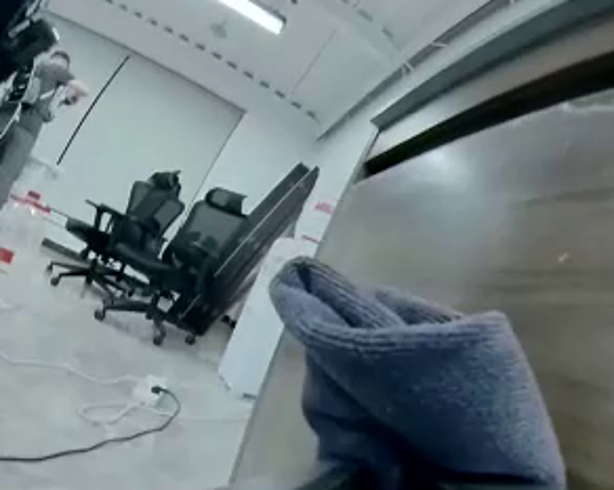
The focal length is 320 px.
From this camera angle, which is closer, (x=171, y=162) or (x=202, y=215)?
(x=202, y=215)

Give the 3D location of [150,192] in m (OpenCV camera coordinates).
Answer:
(-1.278, -0.448, 2.625)

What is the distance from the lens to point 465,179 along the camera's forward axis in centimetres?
15.4

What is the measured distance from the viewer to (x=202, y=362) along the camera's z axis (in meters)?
1.75

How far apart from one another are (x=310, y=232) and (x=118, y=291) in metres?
1.74

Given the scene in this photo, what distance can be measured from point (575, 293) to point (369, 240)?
0.499 ft

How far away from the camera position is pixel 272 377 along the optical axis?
0.26 m

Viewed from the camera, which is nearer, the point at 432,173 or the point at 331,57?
the point at 432,173

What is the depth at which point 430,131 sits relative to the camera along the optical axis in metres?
0.23

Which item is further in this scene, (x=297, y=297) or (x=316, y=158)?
(x=316, y=158)

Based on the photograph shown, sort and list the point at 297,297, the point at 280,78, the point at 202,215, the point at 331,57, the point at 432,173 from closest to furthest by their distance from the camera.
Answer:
the point at 297,297 → the point at 432,173 → the point at 202,215 → the point at 331,57 → the point at 280,78

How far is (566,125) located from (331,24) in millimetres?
2733

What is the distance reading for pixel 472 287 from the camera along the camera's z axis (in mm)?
112

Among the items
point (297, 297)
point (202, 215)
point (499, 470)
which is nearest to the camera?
point (499, 470)

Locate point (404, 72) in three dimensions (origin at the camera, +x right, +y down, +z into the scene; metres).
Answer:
(0.710, -1.423, 2.392)

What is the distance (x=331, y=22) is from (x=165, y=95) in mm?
2162

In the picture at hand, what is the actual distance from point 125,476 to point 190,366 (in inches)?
40.15

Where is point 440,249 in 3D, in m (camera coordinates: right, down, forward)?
(0.063, 0.000, 0.142)

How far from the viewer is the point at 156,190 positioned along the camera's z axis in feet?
8.56

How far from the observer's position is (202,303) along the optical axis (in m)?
2.37

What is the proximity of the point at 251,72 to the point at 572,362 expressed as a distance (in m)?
4.17

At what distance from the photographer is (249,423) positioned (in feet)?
0.89

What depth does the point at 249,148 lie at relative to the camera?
370.8cm
